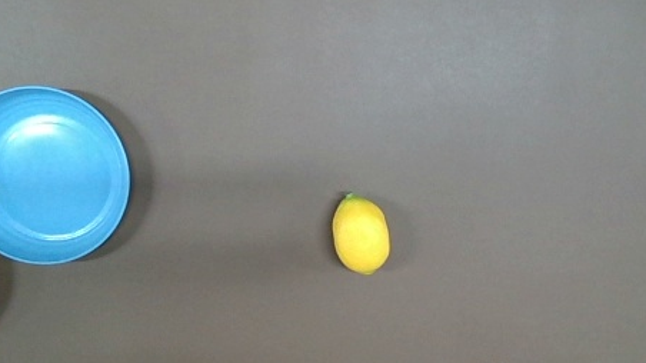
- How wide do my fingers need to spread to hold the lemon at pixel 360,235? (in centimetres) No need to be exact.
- About 6 cm, judging by the image.
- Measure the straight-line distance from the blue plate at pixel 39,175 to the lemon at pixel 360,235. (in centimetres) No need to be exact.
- approx 37 cm
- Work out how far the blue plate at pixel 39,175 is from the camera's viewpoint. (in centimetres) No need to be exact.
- That's 62 cm.
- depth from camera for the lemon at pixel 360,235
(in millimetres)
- Depth: 575 mm.
